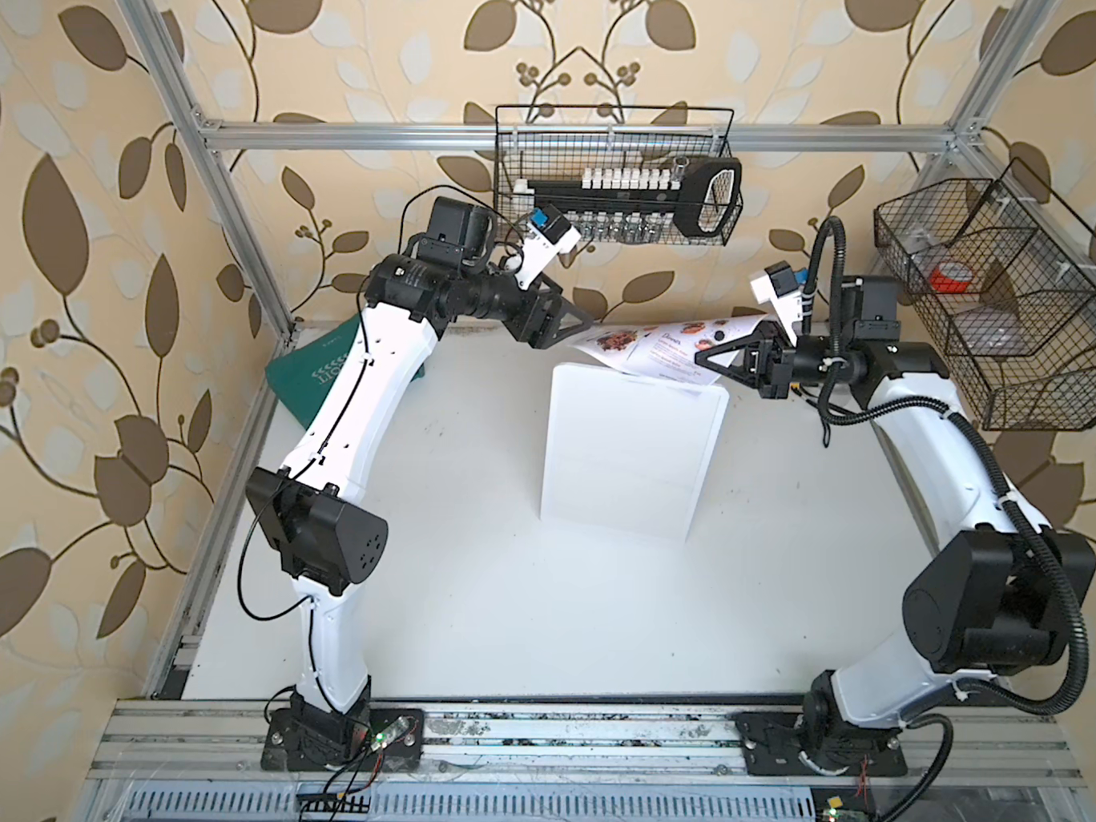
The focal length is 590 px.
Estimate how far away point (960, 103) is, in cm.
90.1
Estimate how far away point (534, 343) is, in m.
0.688
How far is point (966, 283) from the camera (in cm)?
83.1
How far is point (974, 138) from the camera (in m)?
0.900
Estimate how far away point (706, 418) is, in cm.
77.3
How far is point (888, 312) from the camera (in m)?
0.643
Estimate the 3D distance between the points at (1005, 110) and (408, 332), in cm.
94.5
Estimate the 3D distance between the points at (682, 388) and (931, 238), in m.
0.477
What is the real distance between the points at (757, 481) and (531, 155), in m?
0.659
